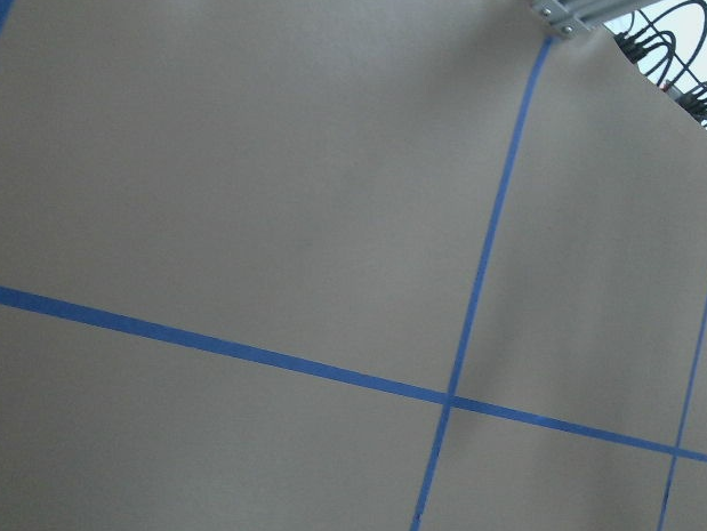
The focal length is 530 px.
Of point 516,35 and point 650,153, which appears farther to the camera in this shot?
point 650,153

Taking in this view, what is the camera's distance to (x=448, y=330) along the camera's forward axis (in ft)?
1.596

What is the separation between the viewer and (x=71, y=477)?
325mm

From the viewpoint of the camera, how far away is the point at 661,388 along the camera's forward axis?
68.7 centimetres

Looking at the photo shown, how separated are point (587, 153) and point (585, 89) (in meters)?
0.069

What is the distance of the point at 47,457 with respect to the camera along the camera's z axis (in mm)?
318

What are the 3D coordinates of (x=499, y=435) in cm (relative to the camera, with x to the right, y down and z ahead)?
(14.5, 16.9, 52.8)

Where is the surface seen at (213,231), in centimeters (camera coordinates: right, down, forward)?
(-9.7, -2.4, 36.7)

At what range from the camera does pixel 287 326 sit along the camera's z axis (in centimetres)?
40.0

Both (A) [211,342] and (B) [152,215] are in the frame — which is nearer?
(B) [152,215]

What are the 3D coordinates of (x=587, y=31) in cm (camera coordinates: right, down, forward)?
(23.5, -23.5, 53.5)

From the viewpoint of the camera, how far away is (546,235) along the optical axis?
1.819 feet

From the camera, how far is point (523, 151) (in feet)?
1.744

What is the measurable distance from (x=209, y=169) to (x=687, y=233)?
63.8 cm

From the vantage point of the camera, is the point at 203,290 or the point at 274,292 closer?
the point at 203,290

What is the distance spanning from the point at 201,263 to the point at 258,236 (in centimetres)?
4.6

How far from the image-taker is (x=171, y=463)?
0.358 meters

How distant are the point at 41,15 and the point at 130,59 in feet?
0.171

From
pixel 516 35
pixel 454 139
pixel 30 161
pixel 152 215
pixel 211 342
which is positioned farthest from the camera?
pixel 516 35

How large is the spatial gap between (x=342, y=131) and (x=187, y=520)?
306 millimetres

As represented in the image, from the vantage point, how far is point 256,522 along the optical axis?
0.391 meters

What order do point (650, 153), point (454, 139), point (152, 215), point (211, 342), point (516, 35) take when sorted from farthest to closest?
1. point (650, 153)
2. point (516, 35)
3. point (454, 139)
4. point (211, 342)
5. point (152, 215)

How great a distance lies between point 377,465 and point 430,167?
0.857ft
